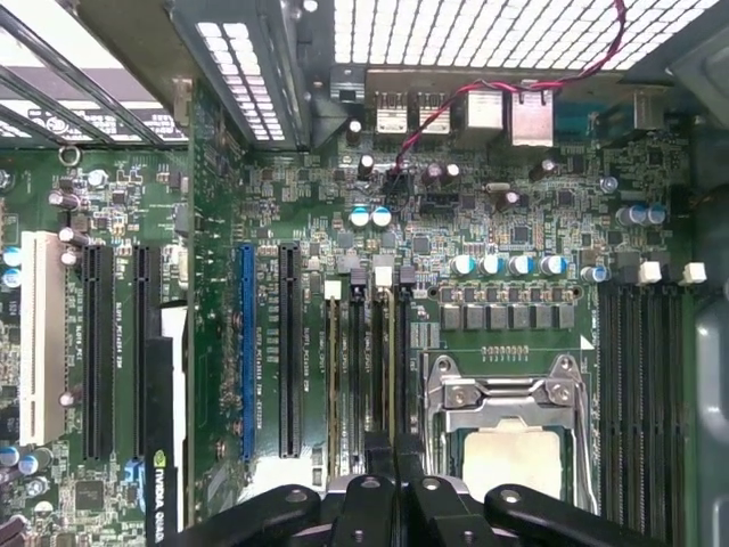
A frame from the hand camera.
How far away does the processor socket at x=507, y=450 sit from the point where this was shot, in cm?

19.6

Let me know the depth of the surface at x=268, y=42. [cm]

11.3

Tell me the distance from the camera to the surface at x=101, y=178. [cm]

19.5

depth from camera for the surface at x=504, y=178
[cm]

20.5

